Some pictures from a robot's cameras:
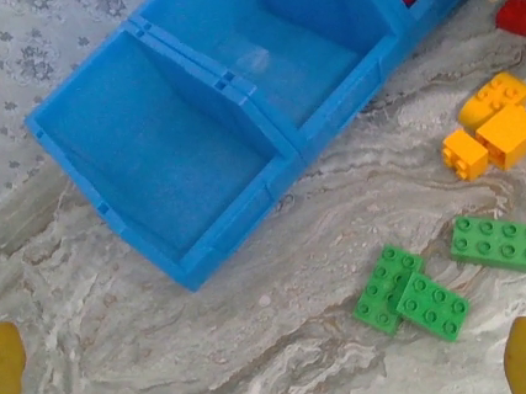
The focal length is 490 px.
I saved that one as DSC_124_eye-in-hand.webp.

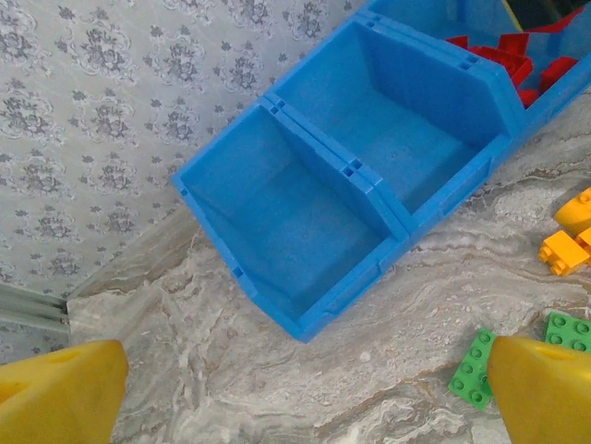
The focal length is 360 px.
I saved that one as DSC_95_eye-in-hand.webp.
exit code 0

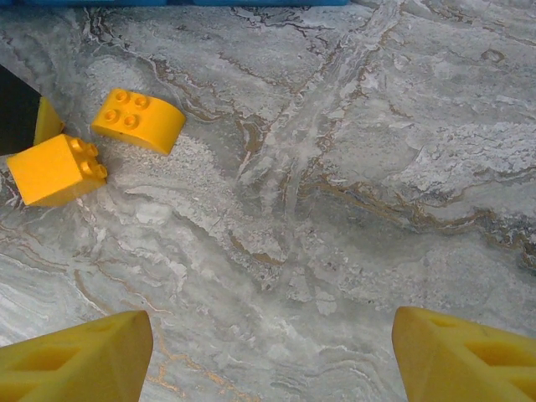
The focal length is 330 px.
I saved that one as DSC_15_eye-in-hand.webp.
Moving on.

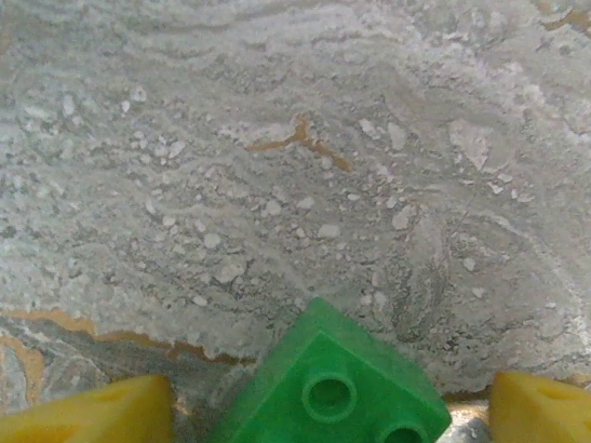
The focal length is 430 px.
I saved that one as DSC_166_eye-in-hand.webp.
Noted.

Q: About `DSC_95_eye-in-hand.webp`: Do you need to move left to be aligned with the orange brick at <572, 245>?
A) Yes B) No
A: B
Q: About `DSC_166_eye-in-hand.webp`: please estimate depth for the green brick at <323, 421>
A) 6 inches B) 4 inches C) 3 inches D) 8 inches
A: C
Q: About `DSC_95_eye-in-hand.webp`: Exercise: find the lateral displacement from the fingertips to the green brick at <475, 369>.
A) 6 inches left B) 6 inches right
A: B
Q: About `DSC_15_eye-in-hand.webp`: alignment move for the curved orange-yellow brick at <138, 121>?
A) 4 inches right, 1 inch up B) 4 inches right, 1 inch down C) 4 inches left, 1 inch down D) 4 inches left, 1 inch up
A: D
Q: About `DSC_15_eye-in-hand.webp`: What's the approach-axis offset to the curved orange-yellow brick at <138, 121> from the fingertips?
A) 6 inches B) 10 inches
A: A
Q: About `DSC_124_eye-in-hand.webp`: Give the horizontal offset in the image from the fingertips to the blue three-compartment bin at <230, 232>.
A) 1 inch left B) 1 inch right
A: A
